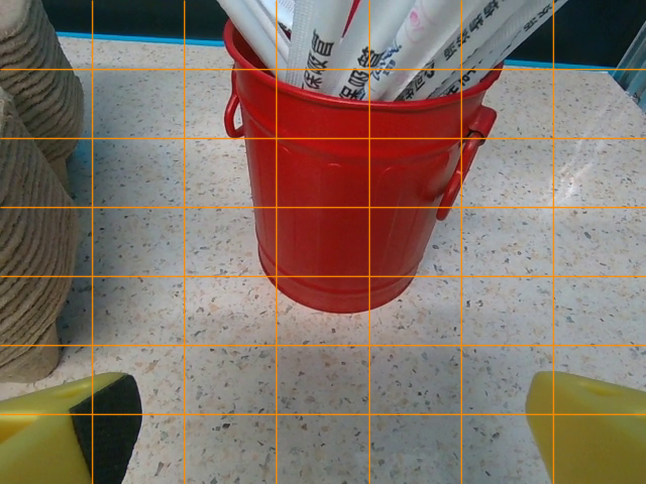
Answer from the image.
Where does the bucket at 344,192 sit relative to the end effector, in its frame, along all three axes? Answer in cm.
0.5 cm right, 2.8 cm up and 6.3 cm forward.

